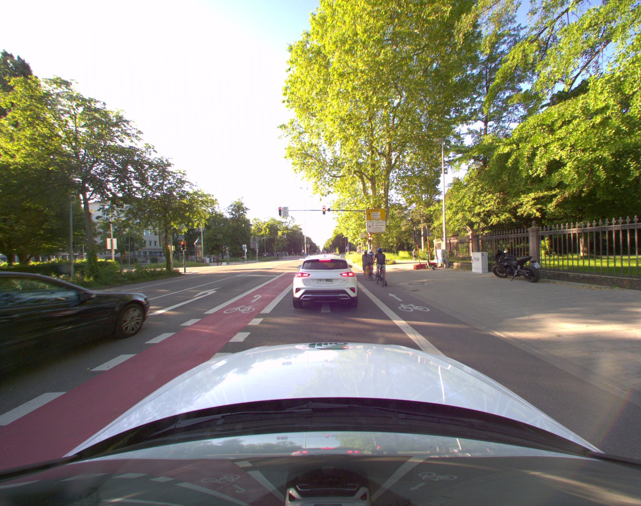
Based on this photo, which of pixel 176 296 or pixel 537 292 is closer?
pixel 537 292

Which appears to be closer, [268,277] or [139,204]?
[268,277]

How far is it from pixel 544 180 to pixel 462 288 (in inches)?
170

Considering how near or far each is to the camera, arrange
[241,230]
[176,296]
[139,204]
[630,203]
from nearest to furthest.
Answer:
[176,296] < [139,204] < [630,203] < [241,230]

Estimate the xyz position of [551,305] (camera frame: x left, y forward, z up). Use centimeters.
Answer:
(-550, 583, -129)

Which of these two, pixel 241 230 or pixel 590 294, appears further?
pixel 241 230

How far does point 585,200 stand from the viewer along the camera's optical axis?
1954cm

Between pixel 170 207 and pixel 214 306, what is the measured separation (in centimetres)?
1455

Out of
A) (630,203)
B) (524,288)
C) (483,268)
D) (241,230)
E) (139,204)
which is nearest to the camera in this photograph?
(524,288)

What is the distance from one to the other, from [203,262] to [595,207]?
52.6m

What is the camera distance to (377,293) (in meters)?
8.95

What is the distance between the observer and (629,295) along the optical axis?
5925mm

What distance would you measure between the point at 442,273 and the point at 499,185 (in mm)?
4908

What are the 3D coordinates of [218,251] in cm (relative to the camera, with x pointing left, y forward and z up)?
(2655, 5970, 5)

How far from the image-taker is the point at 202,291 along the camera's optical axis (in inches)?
388

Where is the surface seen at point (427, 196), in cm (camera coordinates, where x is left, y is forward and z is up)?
(-988, 2315, 524)

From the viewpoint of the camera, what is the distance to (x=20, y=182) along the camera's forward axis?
1172cm

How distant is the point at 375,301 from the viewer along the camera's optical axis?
7.49m

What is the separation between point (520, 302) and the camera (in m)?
6.30

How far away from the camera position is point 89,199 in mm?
13973

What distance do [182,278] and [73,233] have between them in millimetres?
9225

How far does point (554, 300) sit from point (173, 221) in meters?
26.0

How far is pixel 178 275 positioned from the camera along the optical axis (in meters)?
20.8
